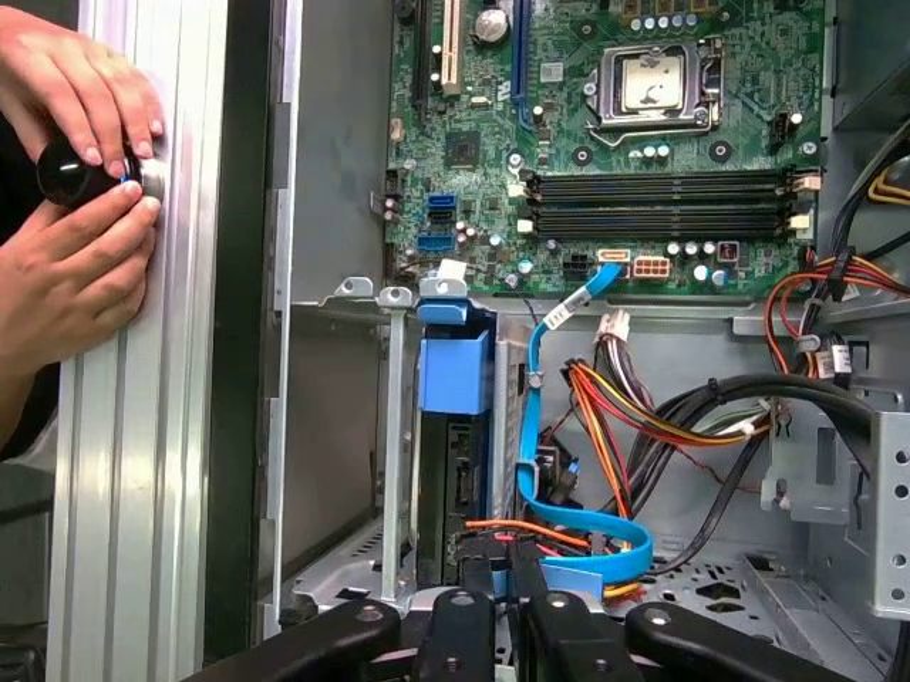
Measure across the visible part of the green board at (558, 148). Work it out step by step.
True size ≈ 24.4 cm
Endpoints: (390, 148), (818, 148)
Size in pixels = 818 - 390 = 428 px
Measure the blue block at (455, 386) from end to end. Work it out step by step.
True size ≈ 2.6 cm
Endpoints: (455, 340), (455, 414)
Size in pixels = 414 - 340 = 74 px
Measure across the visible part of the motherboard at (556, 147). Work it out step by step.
True size ≈ 24.5 cm
Endpoints: (390, 146), (820, 149)
Size in pixels = √((820 - 390)² + (149 - 146)²) = 430 px
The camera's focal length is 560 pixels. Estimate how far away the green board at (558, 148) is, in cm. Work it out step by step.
Distance = focal length · true size / size in pixels = 560 · 24.4 / 428 = 31.9 cm
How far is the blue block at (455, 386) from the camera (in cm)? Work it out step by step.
Distance = focal length · true size / size in pixels = 560 · 2.6 / 74 = 19.7 cm
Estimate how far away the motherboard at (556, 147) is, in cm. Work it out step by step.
Distance = focal length · true size / size in pixels = 560 · 24.5 / 430 = 31.9 cm
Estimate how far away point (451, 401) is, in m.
0.202
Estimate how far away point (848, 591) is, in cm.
25.7
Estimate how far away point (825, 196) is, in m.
0.305
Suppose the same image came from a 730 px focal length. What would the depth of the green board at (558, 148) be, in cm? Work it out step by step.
Distance = focal length · true size / size in pixels = 730 · 24.4 / 428 = 41.6 cm
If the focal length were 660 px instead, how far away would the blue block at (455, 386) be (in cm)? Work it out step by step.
Distance = focal length · true size / size in pixels = 660 · 2.6 / 74 = 23.2 cm
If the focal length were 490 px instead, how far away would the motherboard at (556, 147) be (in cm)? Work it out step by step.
Distance = focal length · true size / size in pixels = 490 · 24.5 / 430 = 27.9 cm
